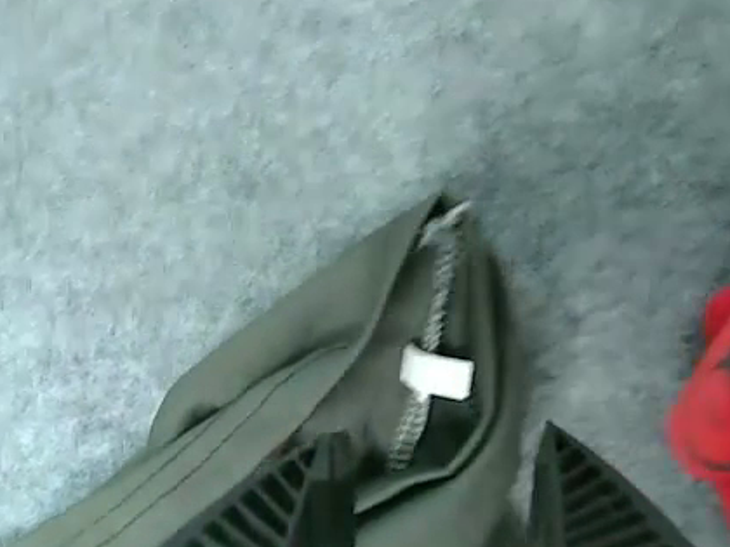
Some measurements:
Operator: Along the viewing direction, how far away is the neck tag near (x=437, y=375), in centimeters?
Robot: 20.2 cm
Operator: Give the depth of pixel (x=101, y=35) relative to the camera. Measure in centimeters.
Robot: 27.1 cm
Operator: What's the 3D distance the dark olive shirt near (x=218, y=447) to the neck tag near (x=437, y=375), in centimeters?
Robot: 6.4 cm
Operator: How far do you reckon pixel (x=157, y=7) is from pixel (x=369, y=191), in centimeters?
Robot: 9.4 cm
